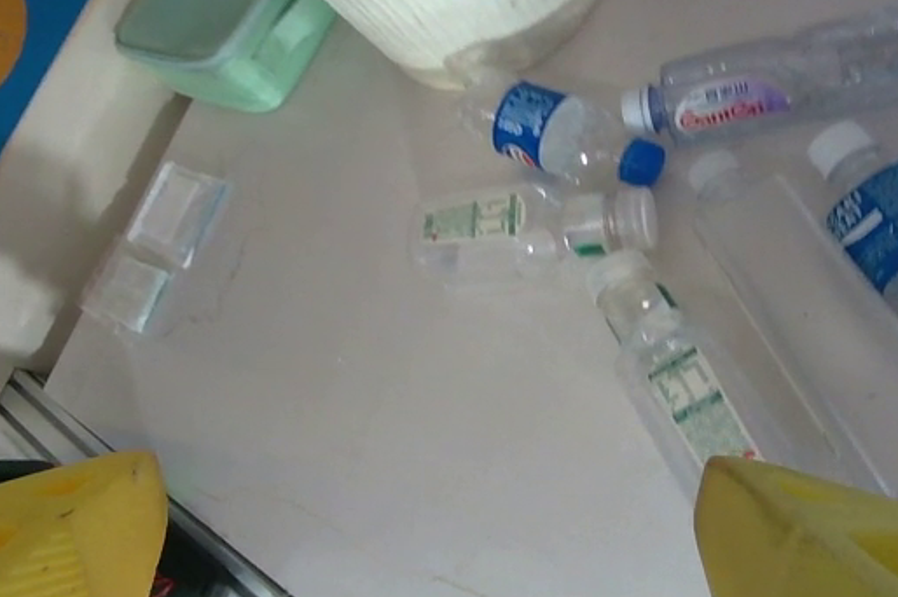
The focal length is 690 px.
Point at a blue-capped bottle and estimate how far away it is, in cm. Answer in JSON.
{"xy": [566, 137], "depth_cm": 46.0}
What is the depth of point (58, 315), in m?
0.79
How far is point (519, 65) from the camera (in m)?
0.55
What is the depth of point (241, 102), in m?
0.70
